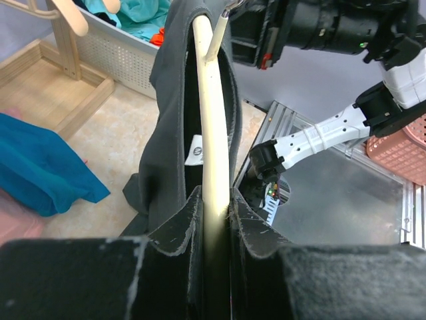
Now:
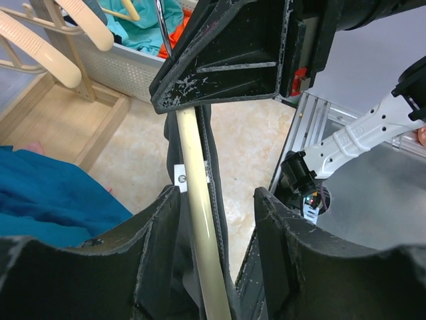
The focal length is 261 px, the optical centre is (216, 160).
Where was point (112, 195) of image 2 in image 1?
[87, 166]
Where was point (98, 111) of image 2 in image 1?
[81, 89]
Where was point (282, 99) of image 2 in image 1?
[255, 104]
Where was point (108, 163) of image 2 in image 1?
[86, 137]
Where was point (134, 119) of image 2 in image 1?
[117, 101]
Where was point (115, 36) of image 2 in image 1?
[110, 20]
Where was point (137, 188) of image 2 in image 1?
[112, 163]
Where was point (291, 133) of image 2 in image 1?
[260, 134]
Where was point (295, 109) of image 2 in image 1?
[266, 114]
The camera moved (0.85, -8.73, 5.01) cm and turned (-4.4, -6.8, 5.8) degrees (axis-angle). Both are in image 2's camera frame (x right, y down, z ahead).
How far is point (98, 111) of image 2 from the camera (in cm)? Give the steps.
In image 1: (81, 89)
Lens distortion: small
Without the rotation = (81, 89) rotated by (4.4, 6.8, -5.8) degrees = (109, 84)
Shift in y = 84 - 111 = -27 px
Pixels from centre = 84 - 160 = -76 px
Depth = (focal length × move down - pixels from centre × move ahead) / shift = (261 × (-8.73) - (-76) × 5.01) / (-27) = (-2278.53 - (-380.76)) / (-27) = -1897.77 / (-27) = 70.3 cm
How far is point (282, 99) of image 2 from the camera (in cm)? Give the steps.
In image 1: (255, 104)
Lens distortion: small
Without the rotation = (255, 104) rotated by (4.4, 6.8, -5.8) degrees = (281, 76)
Shift in y = 76 - 99 = -23 px
Pixels from centre = 76 - 160 = -84 px
Depth = (focal length × move down - pixels from centre × move ahead) / shift = (261 × (-8.73) - (-84) × 5.01) / (-23) = (-2278.53 - (-420.84)) / (-23) = -1857.69 / (-23) = 80.8 cm
